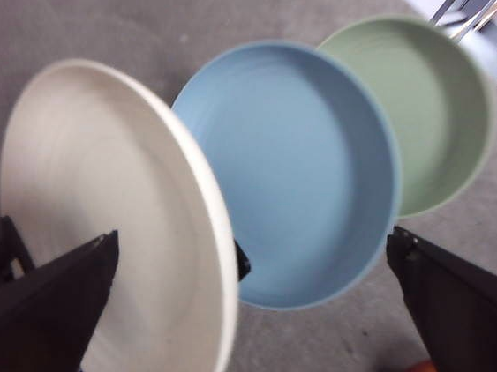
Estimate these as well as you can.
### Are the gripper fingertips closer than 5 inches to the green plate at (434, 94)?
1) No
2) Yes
1)

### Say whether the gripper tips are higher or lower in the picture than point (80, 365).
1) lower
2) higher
2)

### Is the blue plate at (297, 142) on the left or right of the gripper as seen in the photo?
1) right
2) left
1)

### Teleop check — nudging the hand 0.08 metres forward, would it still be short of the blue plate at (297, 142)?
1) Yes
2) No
1)

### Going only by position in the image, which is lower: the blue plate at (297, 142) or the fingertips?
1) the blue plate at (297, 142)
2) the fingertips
2)

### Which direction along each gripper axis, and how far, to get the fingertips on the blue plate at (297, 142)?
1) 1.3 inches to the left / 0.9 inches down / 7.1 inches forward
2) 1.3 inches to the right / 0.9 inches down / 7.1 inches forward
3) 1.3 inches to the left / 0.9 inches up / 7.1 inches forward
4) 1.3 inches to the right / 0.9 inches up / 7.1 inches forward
2)

